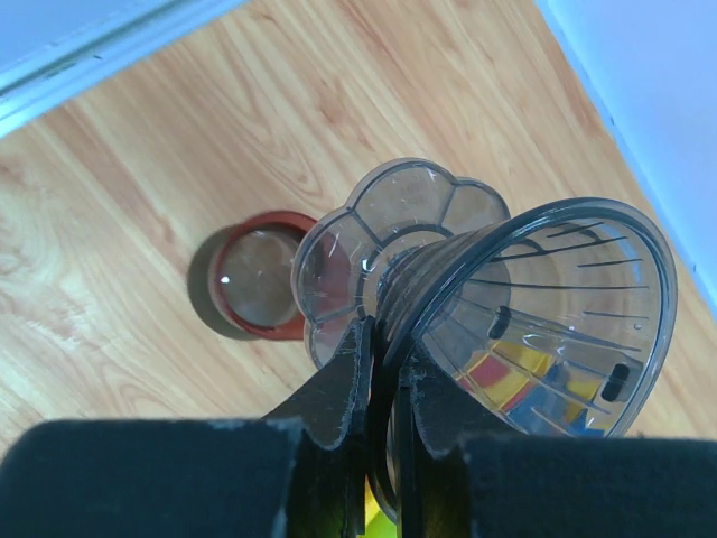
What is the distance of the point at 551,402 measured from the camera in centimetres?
16.1

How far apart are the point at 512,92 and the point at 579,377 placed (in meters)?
0.41

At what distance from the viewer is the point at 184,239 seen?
0.37 metres

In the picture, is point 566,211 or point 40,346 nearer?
point 566,211

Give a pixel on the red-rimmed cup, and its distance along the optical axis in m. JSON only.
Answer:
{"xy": [262, 275], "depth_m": 0.388}

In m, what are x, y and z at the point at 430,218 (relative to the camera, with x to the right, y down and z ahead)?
(0.028, -0.019, 0.182)

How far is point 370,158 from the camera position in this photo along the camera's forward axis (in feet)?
1.42

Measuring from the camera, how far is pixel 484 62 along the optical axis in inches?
19.10

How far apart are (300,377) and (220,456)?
37.7 centimetres

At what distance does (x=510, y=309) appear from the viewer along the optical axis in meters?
0.17

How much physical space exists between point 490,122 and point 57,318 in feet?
1.34

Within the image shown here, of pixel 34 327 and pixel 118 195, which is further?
pixel 118 195

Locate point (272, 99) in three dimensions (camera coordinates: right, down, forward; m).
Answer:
(-0.070, -0.140, 0.404)

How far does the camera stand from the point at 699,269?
0.59 meters

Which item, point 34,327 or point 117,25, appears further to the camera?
point 117,25

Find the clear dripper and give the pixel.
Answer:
(545, 304)

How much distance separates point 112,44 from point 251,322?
23.1cm

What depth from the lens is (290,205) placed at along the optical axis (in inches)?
15.93

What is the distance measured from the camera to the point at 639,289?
14.5 cm
